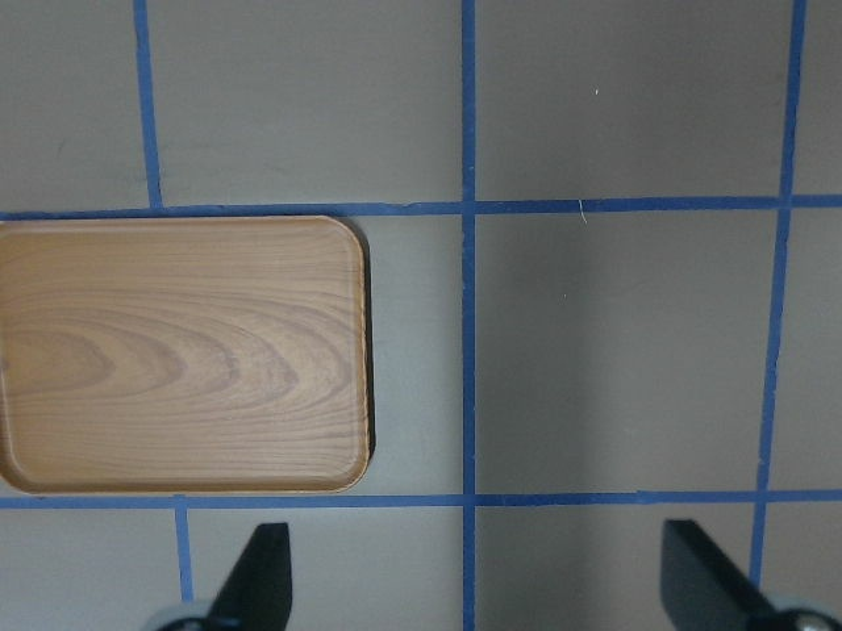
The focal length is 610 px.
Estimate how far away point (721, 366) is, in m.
0.487
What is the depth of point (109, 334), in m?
0.490
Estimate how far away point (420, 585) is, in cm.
52.2
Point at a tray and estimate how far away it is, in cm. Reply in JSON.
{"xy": [182, 354], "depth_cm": 49.2}
